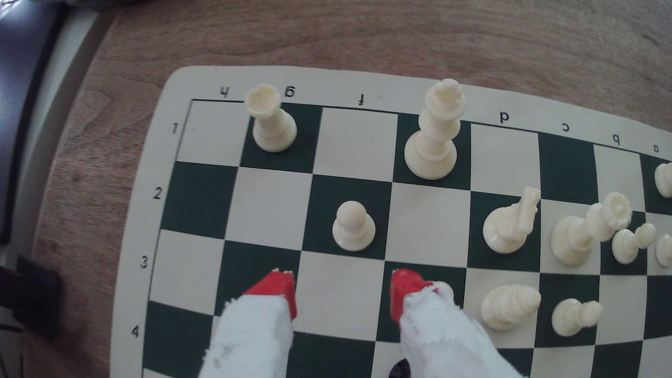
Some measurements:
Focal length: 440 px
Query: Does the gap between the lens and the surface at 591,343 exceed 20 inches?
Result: no
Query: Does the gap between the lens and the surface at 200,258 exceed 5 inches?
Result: yes
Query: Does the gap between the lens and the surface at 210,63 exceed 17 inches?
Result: no
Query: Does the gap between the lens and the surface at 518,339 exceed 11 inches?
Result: no
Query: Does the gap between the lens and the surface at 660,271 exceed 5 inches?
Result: yes
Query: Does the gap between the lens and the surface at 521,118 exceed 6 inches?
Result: yes
